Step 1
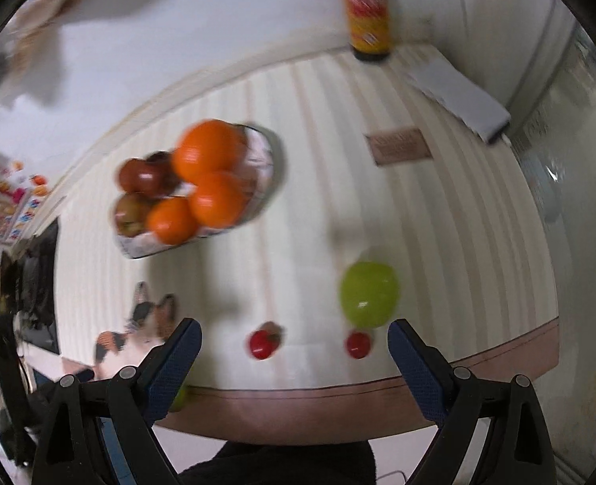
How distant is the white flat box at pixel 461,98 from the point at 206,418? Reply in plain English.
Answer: The direct distance between the point at 206,418 and the white flat box at pixel 461,98 works out to 55.3 cm.
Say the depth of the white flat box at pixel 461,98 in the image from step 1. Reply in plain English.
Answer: The distance between the lens and the white flat box at pixel 461,98 in the image from step 1 is 24.0 cm.
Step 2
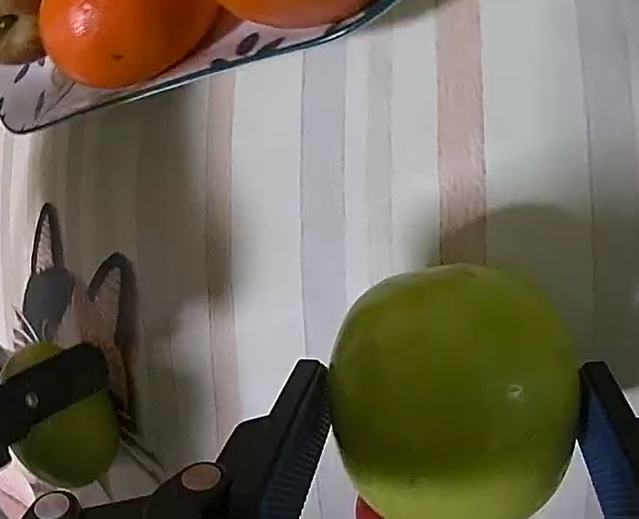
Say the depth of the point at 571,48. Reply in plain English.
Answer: Looking through the camera, the point at 571,48 is about 12.1 cm away.
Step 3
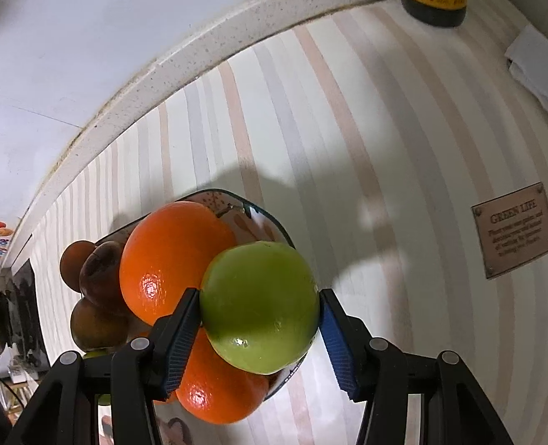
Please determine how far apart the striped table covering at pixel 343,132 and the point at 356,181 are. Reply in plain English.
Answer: The segment joining the striped table covering at pixel 343,132 and the point at 356,181 has a length of 3.7 cm.
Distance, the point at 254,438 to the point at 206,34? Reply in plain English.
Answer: The distance from the point at 254,438 to the point at 206,34 is 37.0 cm.
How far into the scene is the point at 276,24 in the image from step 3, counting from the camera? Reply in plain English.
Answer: The camera depth at the point at 276,24 in the image from step 3 is 19.1 cm.
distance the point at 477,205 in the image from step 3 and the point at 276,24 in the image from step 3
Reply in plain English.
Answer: The estimated distance from the point at 276,24 in the image from step 3 to the point at 477,205 in the image from step 3 is 22.5 cm.
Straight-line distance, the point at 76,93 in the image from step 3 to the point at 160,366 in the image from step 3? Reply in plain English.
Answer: As the crow flies, the point at 76,93 in the image from step 3 to the point at 160,366 in the image from step 3 is 29.5 cm.
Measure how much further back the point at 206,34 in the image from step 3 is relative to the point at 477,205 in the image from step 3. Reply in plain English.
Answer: Compared with the point at 477,205 in the image from step 3, the point at 206,34 in the image from step 3 is farther from the lens by 5.5 cm.
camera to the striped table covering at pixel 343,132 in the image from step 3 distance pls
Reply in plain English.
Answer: Seen from the camera, the striped table covering at pixel 343,132 in the image from step 3 lies at a depth of 17.0 cm.
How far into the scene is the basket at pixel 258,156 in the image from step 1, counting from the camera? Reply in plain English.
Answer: Along the camera's viewing axis, the basket at pixel 258,156 in the image from step 1 is 28.6 cm out.
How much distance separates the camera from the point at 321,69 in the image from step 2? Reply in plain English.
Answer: Relative to the camera, the point at 321,69 in the image from step 2 sits at a depth of 16.1 cm.
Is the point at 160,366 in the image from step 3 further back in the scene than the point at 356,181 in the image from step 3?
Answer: no
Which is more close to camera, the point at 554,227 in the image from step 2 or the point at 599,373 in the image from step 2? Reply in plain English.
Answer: Between the point at 599,373 in the image from step 2 and the point at 554,227 in the image from step 2, the nearer to the camera turns out to be the point at 599,373 in the image from step 2.
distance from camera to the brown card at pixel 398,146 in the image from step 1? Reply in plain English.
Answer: The z-distance from the camera to the brown card at pixel 398,146 in the image from step 1 is 26.4 cm.
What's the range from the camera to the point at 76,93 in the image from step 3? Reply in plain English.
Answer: The camera sees the point at 76,93 in the image from step 3 at a depth of 19.5 cm.
